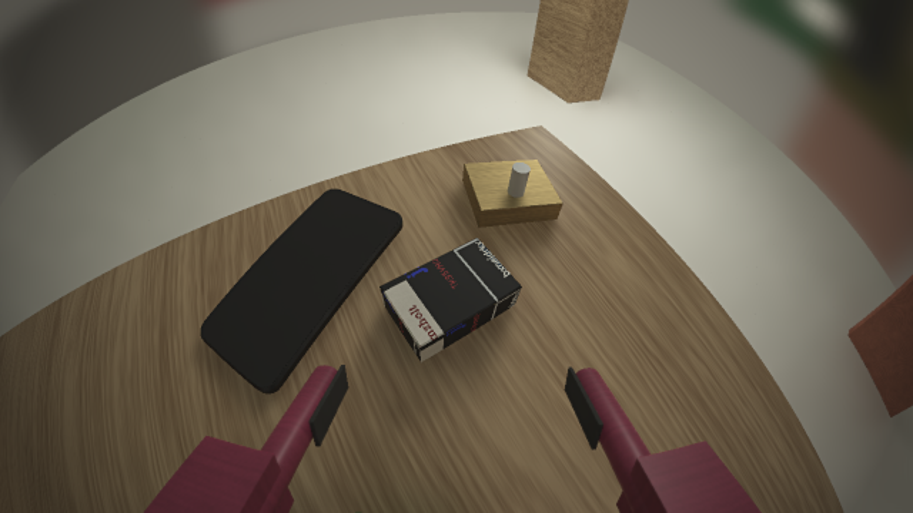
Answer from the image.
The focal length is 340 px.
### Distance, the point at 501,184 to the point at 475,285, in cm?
10

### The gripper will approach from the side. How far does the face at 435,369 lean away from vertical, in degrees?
90

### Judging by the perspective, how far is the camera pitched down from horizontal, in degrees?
52

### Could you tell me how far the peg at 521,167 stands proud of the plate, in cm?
2

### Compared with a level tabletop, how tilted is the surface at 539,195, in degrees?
0

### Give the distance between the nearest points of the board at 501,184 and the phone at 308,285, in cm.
5

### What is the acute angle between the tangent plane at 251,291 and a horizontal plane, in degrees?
0

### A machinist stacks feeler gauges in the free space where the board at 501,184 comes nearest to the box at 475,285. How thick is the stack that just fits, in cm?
3

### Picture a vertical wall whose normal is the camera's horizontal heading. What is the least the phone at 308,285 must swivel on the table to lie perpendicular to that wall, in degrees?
22

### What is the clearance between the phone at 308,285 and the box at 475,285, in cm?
2

